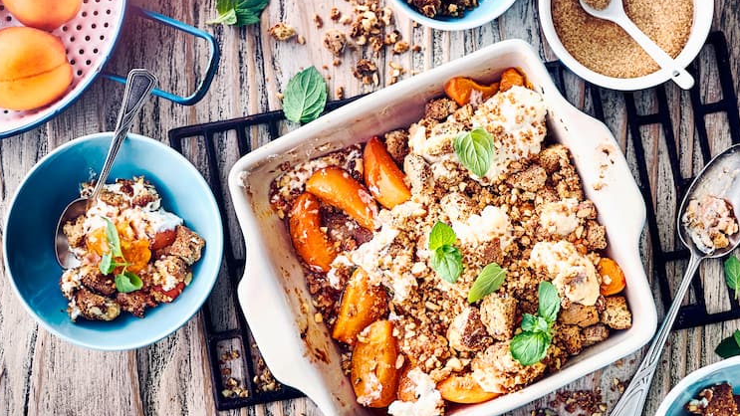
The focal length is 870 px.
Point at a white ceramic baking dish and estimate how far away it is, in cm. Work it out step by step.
Position in the image: (285, 273)
Endpoints: (249, 323), (622, 159)
Span in pixels = sqrt((622 - 249)^2 + (323 - 159)^2) = 407 px
Physical span: about 24.9 cm
Depth = focal length * physical span / span in pixels = 870 * 24.9 / 407 = 53.2 cm
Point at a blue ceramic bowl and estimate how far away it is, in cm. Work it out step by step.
Position in the image: (63, 191)
Endpoints: (9, 275), (212, 195)
Span in pixels = sqrt((212 - 9)^2 + (275 - 195)^2) = 218 px
Physical span: about 14.2 cm
Depth = focal length * physical span / span in pixels = 870 * 14.2 / 218 = 56.7 cm
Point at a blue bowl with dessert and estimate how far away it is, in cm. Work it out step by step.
Position in the image: (115, 243)
Endpoints: (9, 279), (218, 211)
Span in pixels = sqrt((218 - 9)^2 + (279 - 211)^2) = 220 px
Physical span: about 14.3 cm
Depth = focal length * physical span / span in pixels = 870 * 14.3 / 220 = 56.5 cm
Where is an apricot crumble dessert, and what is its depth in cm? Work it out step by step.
Position in the image: (452, 251)
Endpoints: (270, 200), (625, 302)
Span in pixels = sqrt((625 - 270)^2 + (302 - 200)^2) = 369 px
Physical span: about 22.9 cm
Depth = focal length * physical span / span in pixels = 870 * 22.9 / 369 = 54.0 cm
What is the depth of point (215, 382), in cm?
59.1
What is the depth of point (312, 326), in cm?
55.3
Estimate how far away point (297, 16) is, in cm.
59.5
